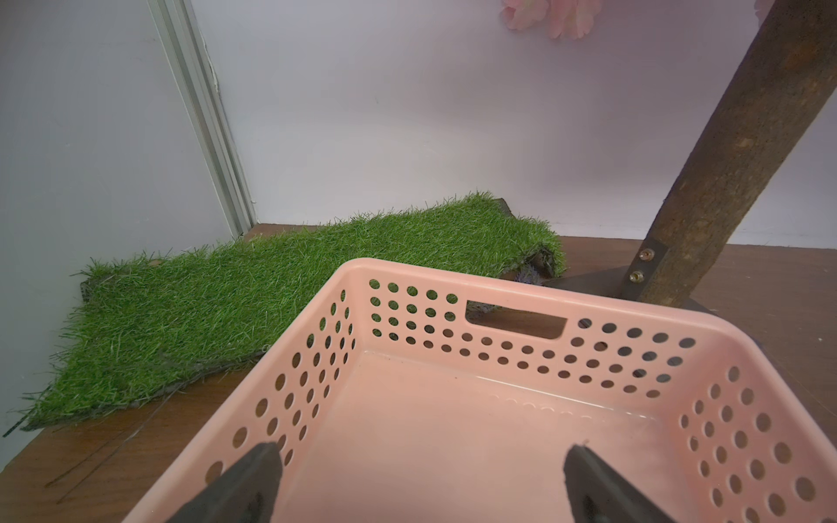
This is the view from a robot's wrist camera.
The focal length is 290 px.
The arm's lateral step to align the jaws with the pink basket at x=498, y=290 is 5.8 centimetres to the right.
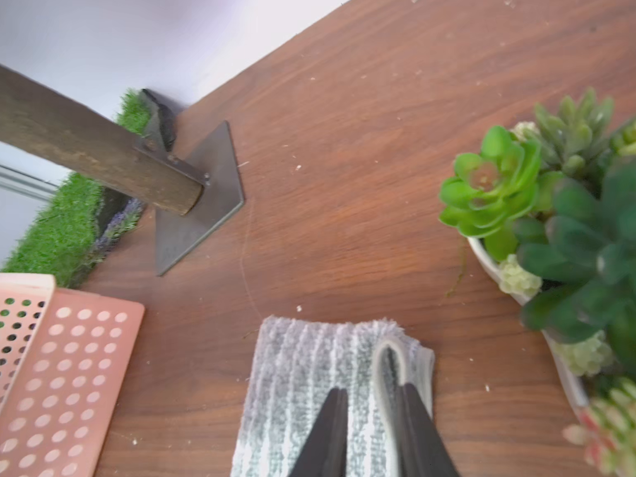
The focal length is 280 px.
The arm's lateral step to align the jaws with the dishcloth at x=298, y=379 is 3.8 centimetres to the left.
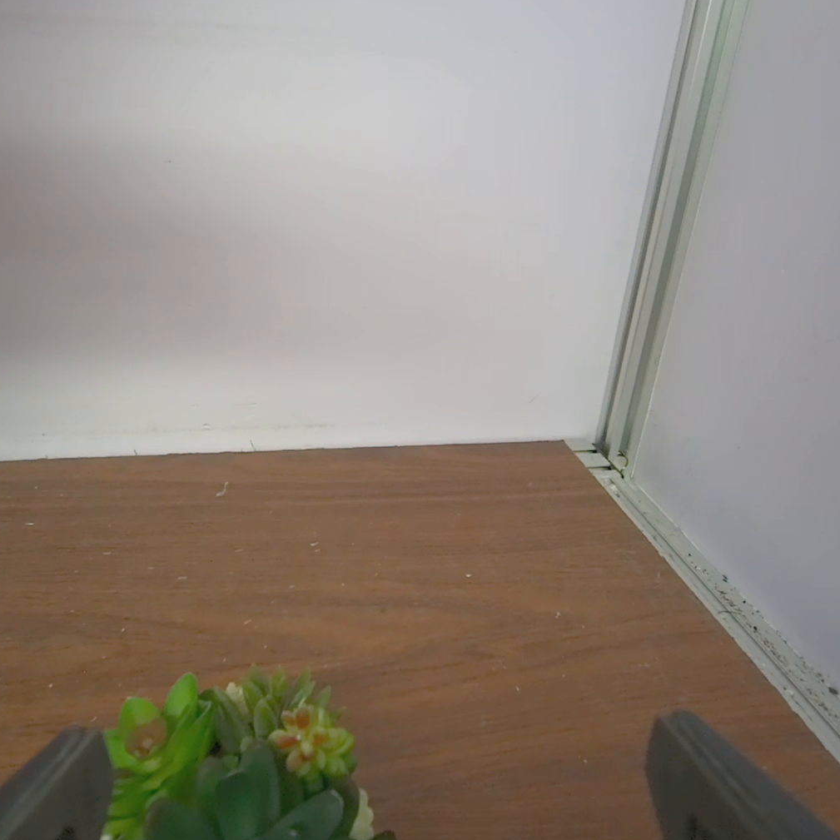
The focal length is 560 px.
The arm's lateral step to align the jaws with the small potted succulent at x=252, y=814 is 2.6 centimetres to the left.
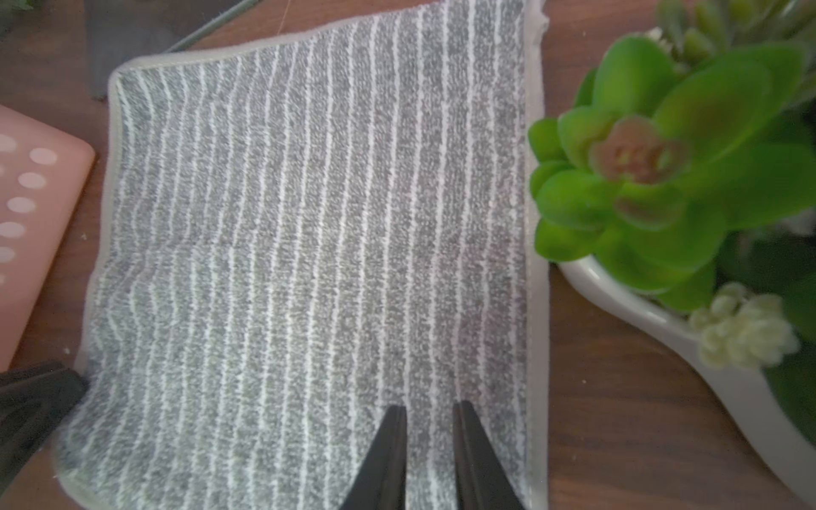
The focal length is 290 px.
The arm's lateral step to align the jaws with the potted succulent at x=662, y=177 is 5.2 centimetres to the right.
